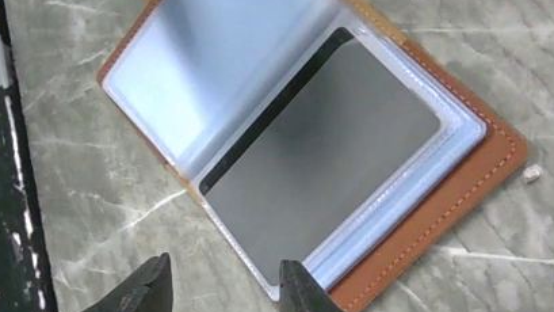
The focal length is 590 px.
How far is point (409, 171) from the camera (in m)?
0.199
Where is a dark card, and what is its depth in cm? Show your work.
Position in the image: (324, 153)
Endpoints: (234, 235), (393, 76)
Size in the image = √((393 - 234)² + (235 - 76)²) = 225 px
Real size ≈ 8.4 cm
Distance from the camera = focal length × real size / size in the image = 590 × 8.4 / 225 = 22.0 cm
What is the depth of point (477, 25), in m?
0.200
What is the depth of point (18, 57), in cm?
31.6
